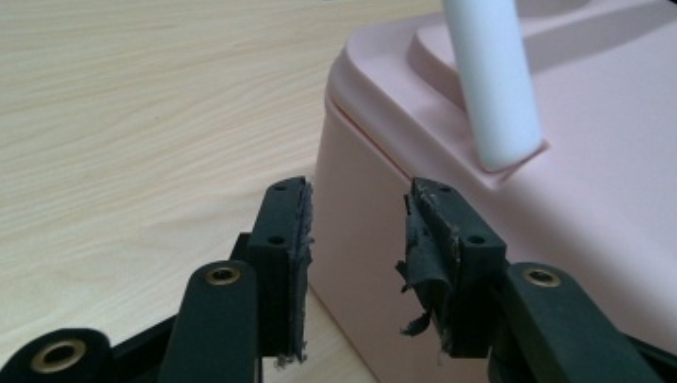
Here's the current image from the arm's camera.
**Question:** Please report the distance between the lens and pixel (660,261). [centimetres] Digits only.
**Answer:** 9.8

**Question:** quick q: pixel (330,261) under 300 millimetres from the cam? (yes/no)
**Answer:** Yes.

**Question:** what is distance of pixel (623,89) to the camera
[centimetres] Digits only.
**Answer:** 15.3

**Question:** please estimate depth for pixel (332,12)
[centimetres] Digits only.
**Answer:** 49.4

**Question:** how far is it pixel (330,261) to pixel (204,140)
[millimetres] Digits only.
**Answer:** 158

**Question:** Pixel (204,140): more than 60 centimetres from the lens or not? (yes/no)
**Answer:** No.

